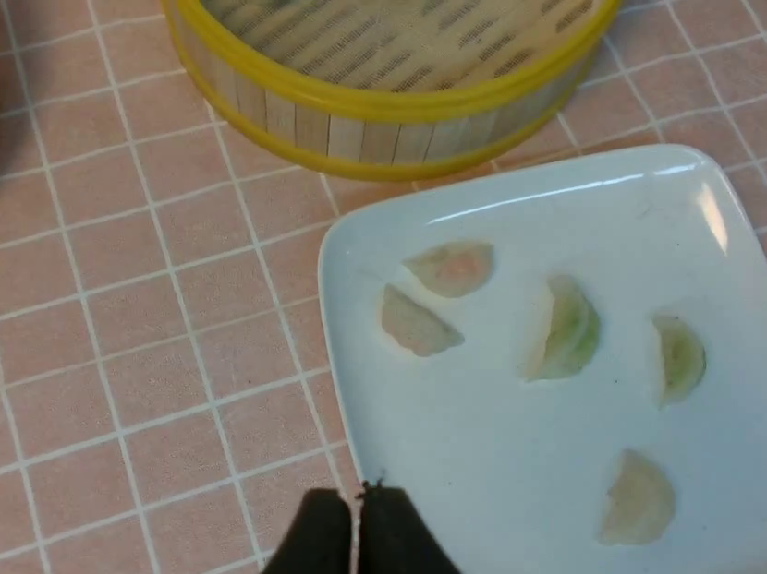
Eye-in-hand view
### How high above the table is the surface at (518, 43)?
About 27 millimeters.

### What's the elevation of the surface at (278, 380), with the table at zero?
About 0 millimeters.

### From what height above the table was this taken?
About 411 millimeters.

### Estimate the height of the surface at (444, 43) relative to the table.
About 26 millimeters.

